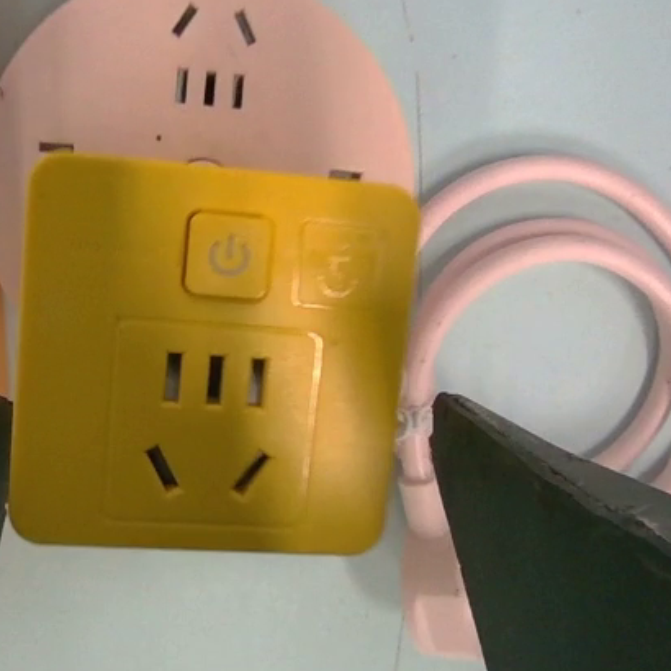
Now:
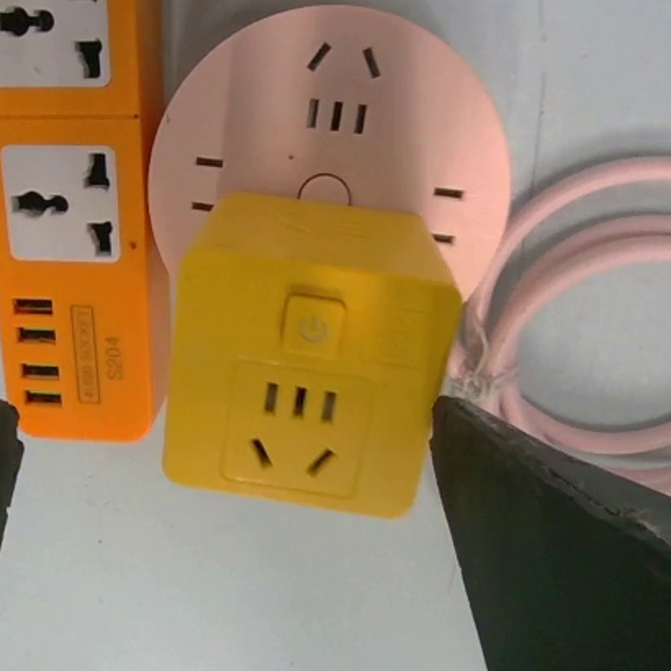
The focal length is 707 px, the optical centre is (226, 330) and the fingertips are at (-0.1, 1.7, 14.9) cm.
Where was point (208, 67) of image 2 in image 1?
[51, 32]
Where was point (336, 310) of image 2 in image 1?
[260, 225]
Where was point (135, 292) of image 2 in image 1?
out of view
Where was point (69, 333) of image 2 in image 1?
out of view
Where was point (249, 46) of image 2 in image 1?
[101, 7]
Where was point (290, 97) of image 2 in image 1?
[153, 67]
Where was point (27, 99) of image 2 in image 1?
out of view
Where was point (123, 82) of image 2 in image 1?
out of view
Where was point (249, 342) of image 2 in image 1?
[137, 289]
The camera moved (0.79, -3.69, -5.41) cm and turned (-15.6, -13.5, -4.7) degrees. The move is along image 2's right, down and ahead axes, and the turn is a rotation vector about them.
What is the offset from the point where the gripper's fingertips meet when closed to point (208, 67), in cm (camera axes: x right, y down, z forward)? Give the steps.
Match in image 1: (51, 32)
Lens distortion: small
With the camera's turn undone = (51, 32) rotated by (15.6, 13.5, 4.7) degrees = (244, -227)
Shift in y = -227 - 67 = -294 px
Pixels from centre = -227 - 330 = -557 px
Depth = (focal length · move down - pixels from centre · move ahead) / shift = (707 · (-3.69) - (-557) · (-5.41)) / (-294) = (-2608.83 - 3013.37) / (-294) = -5622.2 / (-294) = 19.1 cm
Right of the camera = (x - centre x) · depth / focal length = (208 - 226) · 19.1 / 707 = -0.5 cm
Down from the camera = (y - centre y) · depth / focal length = (67 - 330) · 19.1 / 707 = -7.1 cm
From the fingertips = (right, down, depth) - fingertips = (-0.5, -7.1, 19.1) - (-0.1, 1.7, 14.9) = (-0.4, -8.8, 4.2) cm
Between the fingers? no
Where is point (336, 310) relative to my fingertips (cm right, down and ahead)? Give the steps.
Match in image 1: (260, 225)
Lens distortion: small
With the camera's turn undone = (260, 225) rotated by (15.6, 13.5, 4.7) degrees = (462, 15)
Shift in y = 15 - 310 = -295 px
Pixels from centre = 15 - 330 = -315 px
Depth = (focal length · move down - pixels from centre · move ahead) / shift = (707 · (-3.69) - (-315) · (-5.41)) / (-295) = (-2608.83 - 1704.15) / (-295) = -4312.98 / (-295) = 14.6 cm
Right of the camera = (x - centre x) · depth / focal length = (336 - 226) · 14.6 / 707 = 2.3 cm
Down from the camera = (y - centre y) · depth / focal length = (310 - 330) · 14.6 / 707 = -0.4 cm
From the fingertips = (right, down, depth) - fingertips = (2.3, -0.4, 14.6) - (-0.1, 1.7, 14.9) = (2.4, -2.1, -0.3) cm
Between the fingers? maybe
